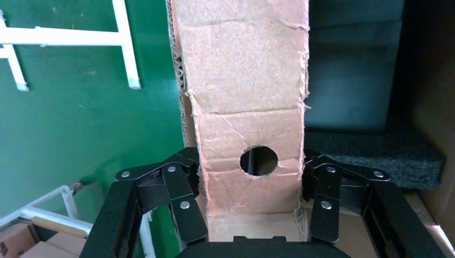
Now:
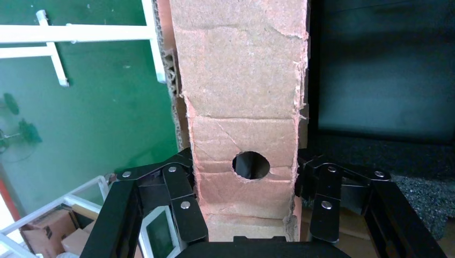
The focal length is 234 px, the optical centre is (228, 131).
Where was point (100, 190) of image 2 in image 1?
[63, 200]
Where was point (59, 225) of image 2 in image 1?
[15, 240]
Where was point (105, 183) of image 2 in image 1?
[69, 193]
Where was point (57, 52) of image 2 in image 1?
[16, 55]
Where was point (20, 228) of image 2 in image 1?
out of view
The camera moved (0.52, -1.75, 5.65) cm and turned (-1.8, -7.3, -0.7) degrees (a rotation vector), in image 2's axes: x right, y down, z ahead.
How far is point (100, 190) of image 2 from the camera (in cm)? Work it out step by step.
In image 1: (63, 200)
Lens distortion: small
With the camera's turn undone = (63, 200) rotated by (1.8, 7.3, 0.7) degrees = (105, 186)
Parallax in x = 105 - 100 = 5 px, too small to triangulate
Depth by eye ~ 193.1 cm
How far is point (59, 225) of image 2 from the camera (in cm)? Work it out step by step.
In image 1: (15, 240)
Lens distortion: small
With the camera's turn undone = (15, 240) rotated by (1.8, 7.3, 0.7) degrees = (65, 219)
Parallax in x = 65 - 59 = 6 px, too small to triangulate
Depth by eye ~ 138.3 cm
